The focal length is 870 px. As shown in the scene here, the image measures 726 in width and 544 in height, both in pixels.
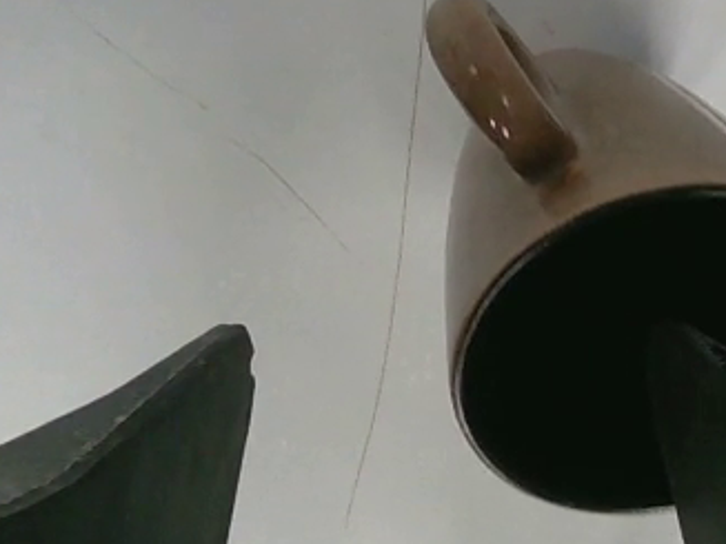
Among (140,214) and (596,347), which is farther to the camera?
(140,214)

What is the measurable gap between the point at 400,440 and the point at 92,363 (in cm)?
8.9

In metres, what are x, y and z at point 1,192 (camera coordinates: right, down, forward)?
(-0.084, -0.019, 0.213)

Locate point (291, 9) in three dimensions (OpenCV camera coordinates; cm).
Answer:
(-1.5, -5.6, 18.6)

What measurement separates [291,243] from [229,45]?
52mm

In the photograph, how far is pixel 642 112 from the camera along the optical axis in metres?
0.141

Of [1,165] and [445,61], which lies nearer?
[445,61]

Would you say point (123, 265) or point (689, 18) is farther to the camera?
point (123, 265)

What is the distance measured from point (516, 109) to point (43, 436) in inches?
2.90

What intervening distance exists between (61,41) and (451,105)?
0.086m

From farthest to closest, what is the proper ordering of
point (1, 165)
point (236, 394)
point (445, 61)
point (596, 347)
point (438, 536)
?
point (438, 536) → point (1, 165) → point (596, 347) → point (236, 394) → point (445, 61)

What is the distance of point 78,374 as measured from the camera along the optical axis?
24.4cm

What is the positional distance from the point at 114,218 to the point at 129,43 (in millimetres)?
45

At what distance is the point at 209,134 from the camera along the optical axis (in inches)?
7.99

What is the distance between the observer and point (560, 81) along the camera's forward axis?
16.5 centimetres

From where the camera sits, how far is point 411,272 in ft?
0.734

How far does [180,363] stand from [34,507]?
0.157 feet

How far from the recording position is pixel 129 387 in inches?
4.64

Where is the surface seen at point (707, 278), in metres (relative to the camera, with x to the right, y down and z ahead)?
(0.064, 0.001, 0.155)

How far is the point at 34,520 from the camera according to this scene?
0.079m

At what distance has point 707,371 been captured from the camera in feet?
0.378

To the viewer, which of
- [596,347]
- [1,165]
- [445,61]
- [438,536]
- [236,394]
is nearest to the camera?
[445,61]

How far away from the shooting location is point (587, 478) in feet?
0.500
